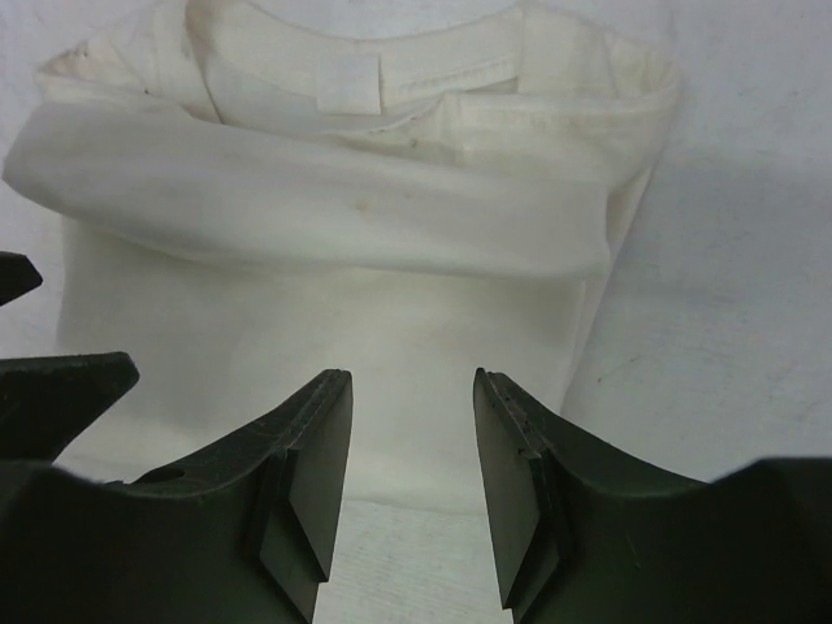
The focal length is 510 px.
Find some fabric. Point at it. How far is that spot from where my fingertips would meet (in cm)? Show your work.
Where the fingertips would meet: pixel (403, 374), depth ≈ 14.9 cm
Fabric: pixel (417, 239), depth ≈ 18.5 cm
Ahead = object depth − fingertip depth = 18.5 − 14.9 = 3.6 cm
Right of the fingertips ≈ 0.5 cm
Down from the fingertips ≈ -4.4 cm
Total distance = √(ahead² + right² + down²) = √(3.6² + 0.5² + (-4.4)²) = 5.7 cm
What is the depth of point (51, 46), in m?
0.263
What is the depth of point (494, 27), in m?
0.217
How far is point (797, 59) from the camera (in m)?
0.200
